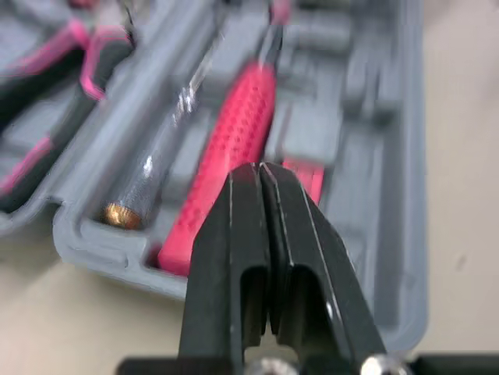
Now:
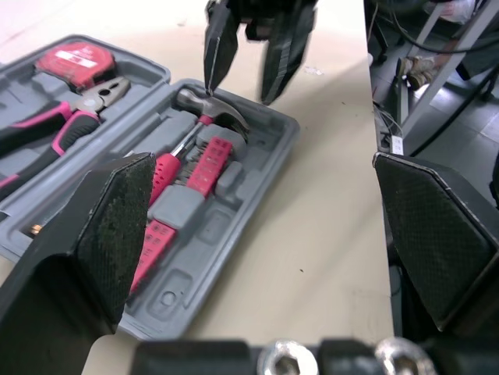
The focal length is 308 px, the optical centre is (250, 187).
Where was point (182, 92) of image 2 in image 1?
out of view
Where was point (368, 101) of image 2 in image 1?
out of view
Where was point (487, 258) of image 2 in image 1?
on the gripper
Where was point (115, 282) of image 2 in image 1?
on the gripper
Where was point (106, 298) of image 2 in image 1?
on the gripper
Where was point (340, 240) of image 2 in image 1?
out of view
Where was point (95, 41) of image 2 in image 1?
out of view
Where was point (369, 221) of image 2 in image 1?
out of view
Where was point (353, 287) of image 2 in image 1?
out of view
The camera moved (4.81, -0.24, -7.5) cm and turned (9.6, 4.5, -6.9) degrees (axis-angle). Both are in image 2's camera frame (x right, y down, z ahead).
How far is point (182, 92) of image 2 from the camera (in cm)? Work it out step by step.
In image 1: out of view, so can't triangulate
Estimated depth: about 27.5 cm
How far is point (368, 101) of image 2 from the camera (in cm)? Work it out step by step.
In image 1: out of view, so can't triangulate
Estimated depth: about 32.2 cm
